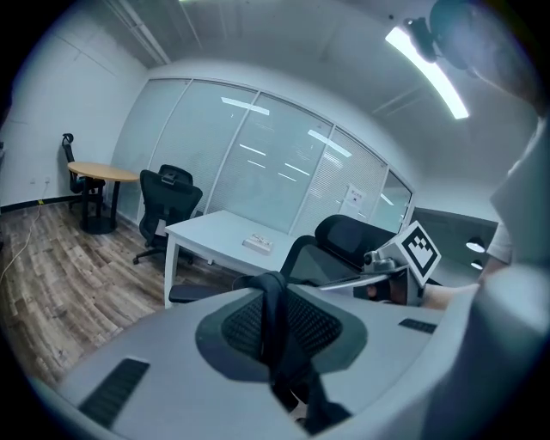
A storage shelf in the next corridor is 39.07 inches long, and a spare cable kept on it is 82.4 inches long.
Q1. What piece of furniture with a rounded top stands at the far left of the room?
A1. A small wooden-topped table

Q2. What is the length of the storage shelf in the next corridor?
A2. The storage shelf is 39.07 inches long.

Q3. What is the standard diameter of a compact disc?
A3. 12 centimetres

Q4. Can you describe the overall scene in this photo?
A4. This is a fisheye view of an office-like room with a wood-look floor, frosted glass panels, and several black chairs around tables. A pale surface with dark pads and a black strap-like item fills the foreground, and part of a person is visible at the right edge.

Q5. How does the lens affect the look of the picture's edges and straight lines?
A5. The wide fisheye lens bends straight lines and leaves the corners dark.

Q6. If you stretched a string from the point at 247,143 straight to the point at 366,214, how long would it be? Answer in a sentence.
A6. From the point at 247,143 to the point at 366,214 it is 75.4 inches.

